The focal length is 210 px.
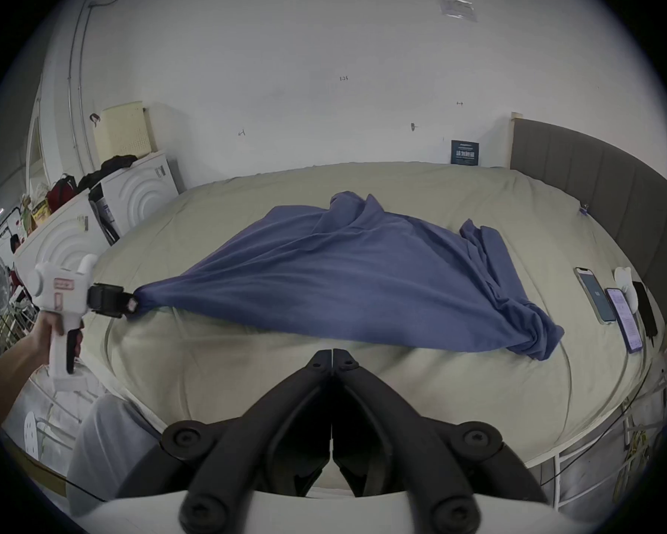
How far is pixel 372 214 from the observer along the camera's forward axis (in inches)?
16.28

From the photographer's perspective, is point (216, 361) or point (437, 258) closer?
point (216, 361)

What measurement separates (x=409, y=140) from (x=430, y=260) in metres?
0.970

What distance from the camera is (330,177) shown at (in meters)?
0.773

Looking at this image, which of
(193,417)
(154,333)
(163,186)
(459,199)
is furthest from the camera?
(163,186)

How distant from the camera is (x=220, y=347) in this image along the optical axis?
9.51 inches

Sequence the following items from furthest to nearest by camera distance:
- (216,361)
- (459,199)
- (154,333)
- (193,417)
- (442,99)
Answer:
(442,99), (459,199), (154,333), (216,361), (193,417)

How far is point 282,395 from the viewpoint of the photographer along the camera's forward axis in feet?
0.225

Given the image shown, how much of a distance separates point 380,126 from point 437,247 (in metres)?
0.940

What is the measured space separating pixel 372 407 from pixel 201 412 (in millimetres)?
227

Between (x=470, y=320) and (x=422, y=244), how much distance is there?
6.12 inches

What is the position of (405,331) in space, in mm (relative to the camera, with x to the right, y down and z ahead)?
(82, 73, 225)

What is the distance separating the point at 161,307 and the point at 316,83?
1.182 metres

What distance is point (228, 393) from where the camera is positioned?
19.2 centimetres

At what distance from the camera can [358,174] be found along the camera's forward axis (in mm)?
775

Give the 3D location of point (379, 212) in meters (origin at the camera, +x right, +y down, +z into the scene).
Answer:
(0.096, -0.114, 0.426)

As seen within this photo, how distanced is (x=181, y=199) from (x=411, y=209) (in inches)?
45.33

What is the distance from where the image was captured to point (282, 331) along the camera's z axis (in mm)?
253

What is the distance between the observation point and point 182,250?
0.466m

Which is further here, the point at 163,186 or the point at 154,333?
the point at 163,186

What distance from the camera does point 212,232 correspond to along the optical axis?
1.686 feet

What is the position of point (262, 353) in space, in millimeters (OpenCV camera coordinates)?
(-85, 105, 233)

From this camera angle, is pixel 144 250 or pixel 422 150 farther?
pixel 422 150
